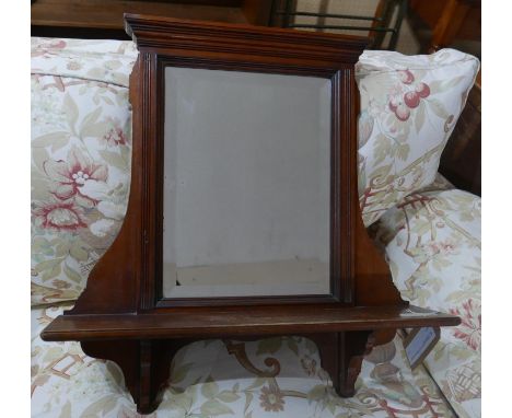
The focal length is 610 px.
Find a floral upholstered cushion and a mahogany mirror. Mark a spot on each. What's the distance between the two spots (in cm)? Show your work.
Floral upholstered cushion: at (77, 159), depth ≈ 105.0 cm
Mahogany mirror: at (239, 206), depth ≈ 105.5 cm
Difference across the image ≈ 29.0 cm
Depth difference = 105.5 - 105.0 = 0.5 cm
Distance = √(difference across the image² + depth difference²) = √(29.0² + 0.5²) = 29.0 cm
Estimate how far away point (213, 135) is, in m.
1.051
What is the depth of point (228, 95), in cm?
106.2
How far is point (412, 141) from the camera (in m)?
1.144
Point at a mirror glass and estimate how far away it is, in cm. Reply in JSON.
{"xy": [246, 183], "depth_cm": 105.8}
